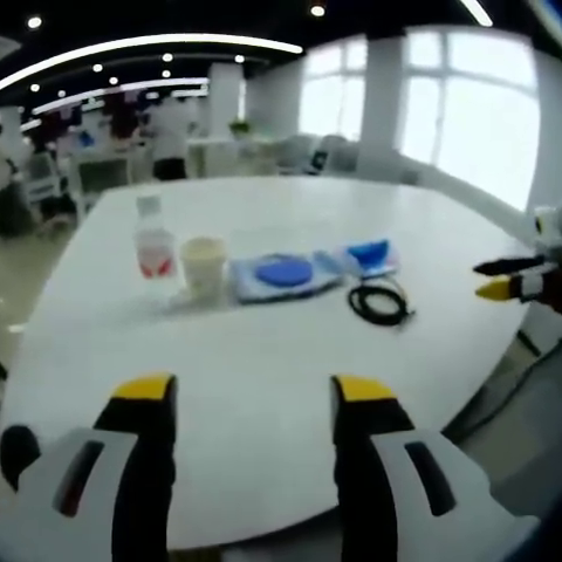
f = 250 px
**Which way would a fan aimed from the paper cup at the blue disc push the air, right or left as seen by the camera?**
right

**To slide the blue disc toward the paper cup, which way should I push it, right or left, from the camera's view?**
left

